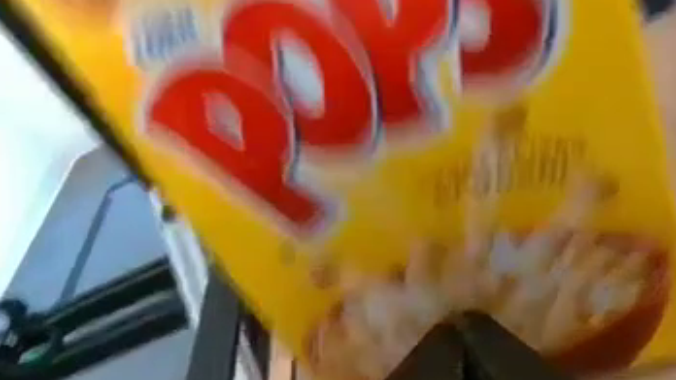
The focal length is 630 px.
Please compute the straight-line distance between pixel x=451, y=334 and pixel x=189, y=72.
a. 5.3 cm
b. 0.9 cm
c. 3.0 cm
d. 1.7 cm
a. 5.3 cm

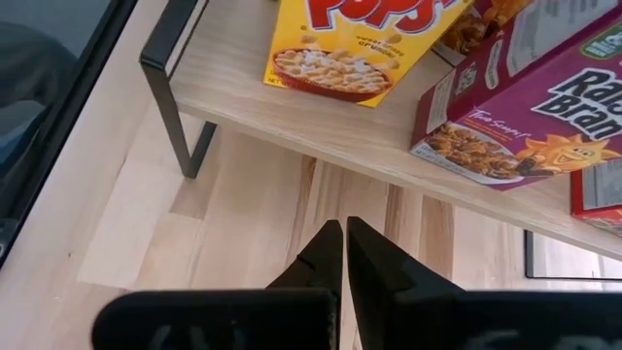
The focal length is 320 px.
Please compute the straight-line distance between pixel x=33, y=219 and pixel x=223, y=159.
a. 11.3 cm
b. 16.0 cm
b. 16.0 cm

